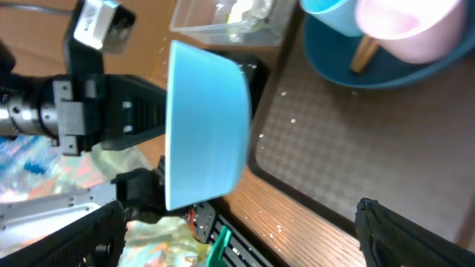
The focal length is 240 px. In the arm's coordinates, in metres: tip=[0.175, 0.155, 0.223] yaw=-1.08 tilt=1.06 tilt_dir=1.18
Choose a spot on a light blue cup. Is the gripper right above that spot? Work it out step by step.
Light blue cup: pixel (208, 99)
Where the gripper would land: (407, 214)
Gap right in the image: about -0.026 m
Gap up in the image: about 0.063 m
Image right, in the arm's axes = (cos(yaw), sin(yaw)) = (cos(-1.08), sin(-1.08)) = (0.471, -0.882)
Image up, in the arm's axes = (-sin(yaw), cos(yaw)) = (0.882, 0.471)
Move = gap right * image right + gap up * image up = -0.026 * (0.471, -0.882) + 0.063 * (0.882, 0.471) = (0.043, 0.053) m
New position = tip + move = (0.175, 0.155) + (0.043, 0.053) = (0.218, 0.208) m
Distance to move = sqrt(0.043^2 + 0.053^2) = 0.068 m
Lined up (within 0.02 m)? 0.068 >= 0.02, so no
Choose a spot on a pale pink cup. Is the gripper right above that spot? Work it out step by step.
Pale pink cup: pixel (433, 28)
Where the gripper would land: (407, 214)
Gap right in the image: about 0.063 m
Gap up in the image: about 0.143 m
Image right, in the arm's axes = (cos(yaw), sin(yaw)) = (cos(-1.08), sin(-1.08)) = (0.471, -0.882)
Image up, in the arm's axes = (-sin(yaw), cos(yaw)) = (0.882, 0.471)
Move = gap right * image right + gap up * image up = 0.063 * (0.471, -0.882) + 0.143 * (0.882, 0.471) = (0.156, 0.012) m
New position = tip + move = (0.175, 0.155) + (0.156, 0.012) = (0.331, 0.167) m
Distance to move = sqrt(0.156^2 + 0.012^2) = 0.156 m
Lined up (within 0.02 m)? 0.156 >= 0.02, so no
